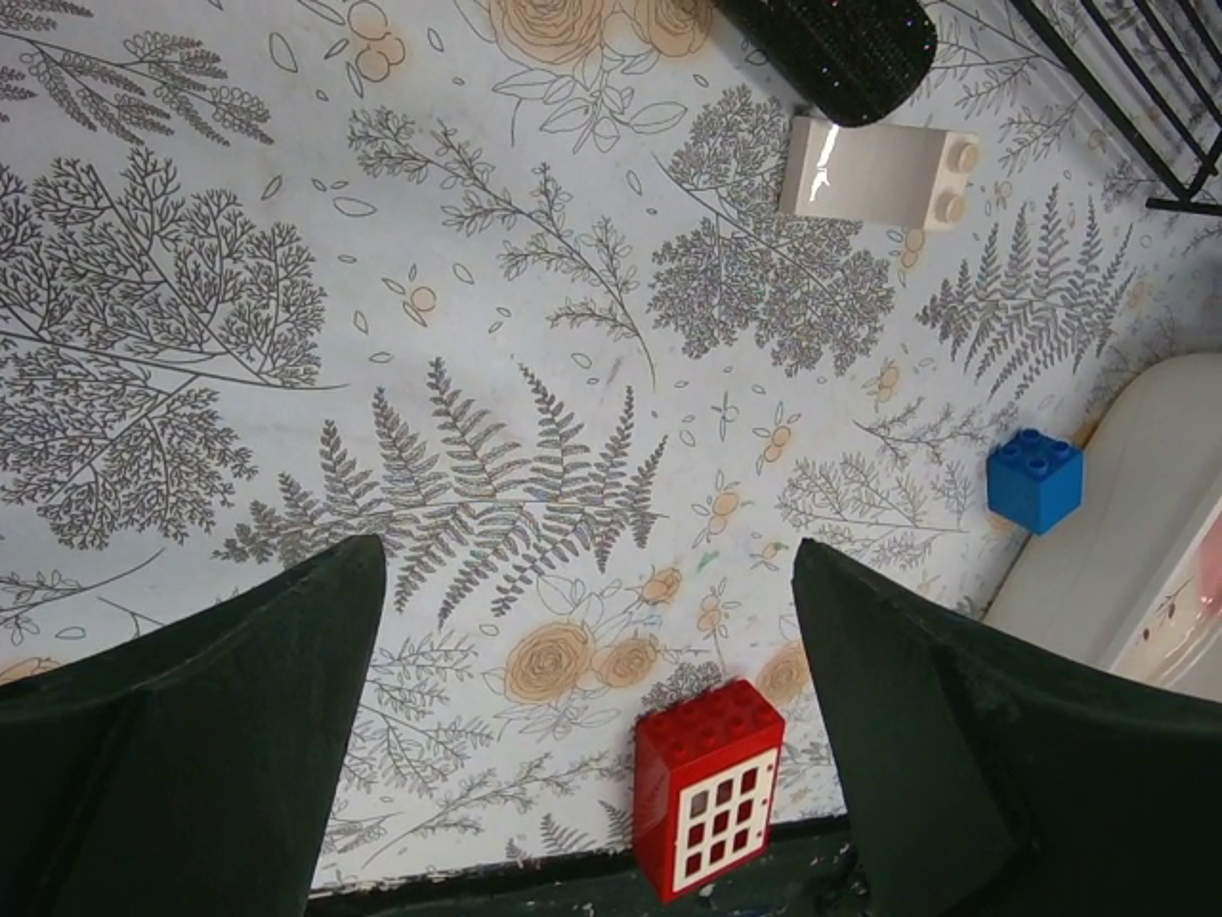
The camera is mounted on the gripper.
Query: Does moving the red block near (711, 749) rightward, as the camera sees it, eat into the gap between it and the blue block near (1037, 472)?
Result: yes
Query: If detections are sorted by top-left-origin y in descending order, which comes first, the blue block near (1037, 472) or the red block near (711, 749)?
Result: the red block
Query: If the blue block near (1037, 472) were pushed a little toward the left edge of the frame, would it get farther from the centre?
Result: no
